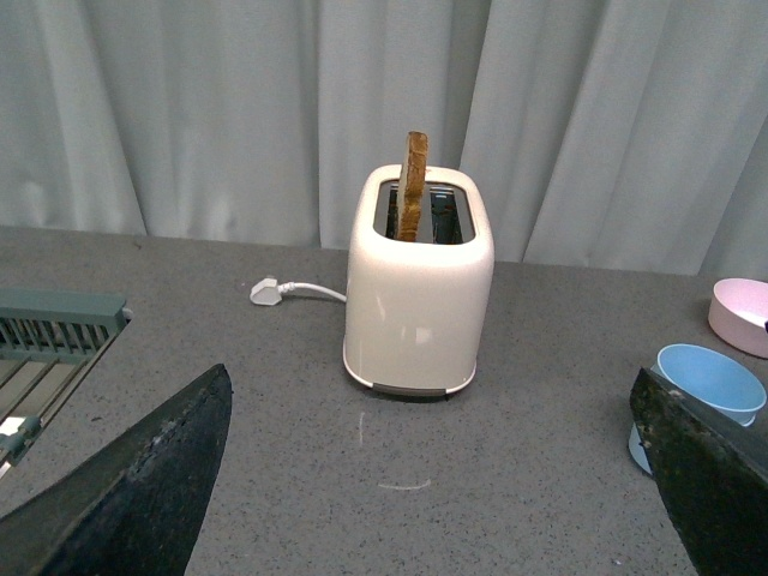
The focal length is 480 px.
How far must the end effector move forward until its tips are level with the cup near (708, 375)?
24.7 cm
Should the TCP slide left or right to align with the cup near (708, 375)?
Right
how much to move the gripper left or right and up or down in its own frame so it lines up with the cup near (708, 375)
Right: 27.7 cm, down: 20.3 cm
